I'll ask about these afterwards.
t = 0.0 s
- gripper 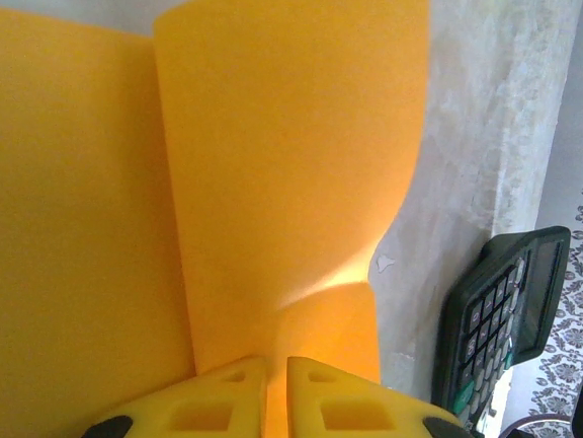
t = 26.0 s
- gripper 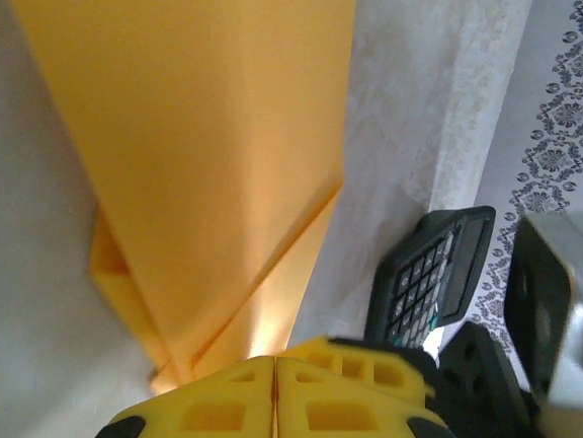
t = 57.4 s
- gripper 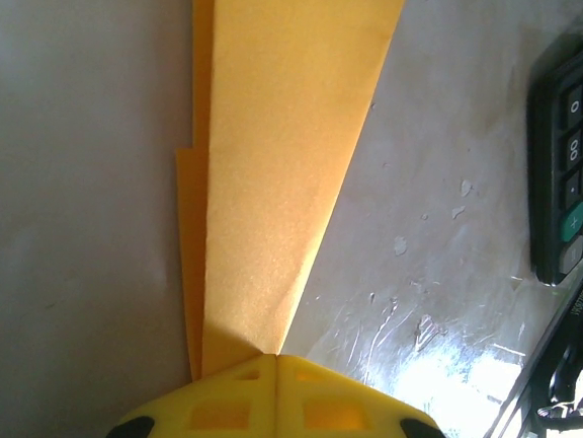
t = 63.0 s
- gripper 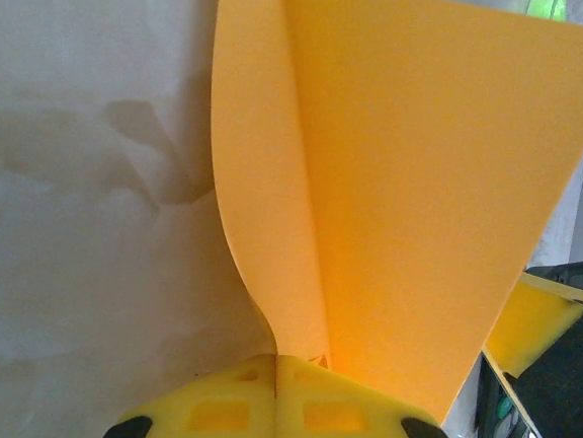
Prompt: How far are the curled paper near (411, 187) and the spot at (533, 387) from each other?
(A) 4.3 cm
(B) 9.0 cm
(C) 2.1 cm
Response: (B) 9.0 cm

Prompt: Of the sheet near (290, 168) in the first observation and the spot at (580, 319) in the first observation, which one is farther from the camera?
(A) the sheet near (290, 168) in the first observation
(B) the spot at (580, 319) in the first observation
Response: (B) the spot at (580, 319) in the first observation

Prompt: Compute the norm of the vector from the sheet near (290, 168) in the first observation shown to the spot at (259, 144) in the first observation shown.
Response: 0.9 cm.

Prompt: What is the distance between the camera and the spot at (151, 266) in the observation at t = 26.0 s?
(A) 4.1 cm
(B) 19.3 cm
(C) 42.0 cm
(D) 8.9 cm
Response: (D) 8.9 cm

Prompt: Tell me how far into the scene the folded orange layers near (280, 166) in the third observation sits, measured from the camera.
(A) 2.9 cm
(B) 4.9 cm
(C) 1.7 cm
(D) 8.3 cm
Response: (D) 8.3 cm

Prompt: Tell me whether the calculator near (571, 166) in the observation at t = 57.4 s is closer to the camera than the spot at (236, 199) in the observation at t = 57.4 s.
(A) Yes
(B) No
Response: (B) No

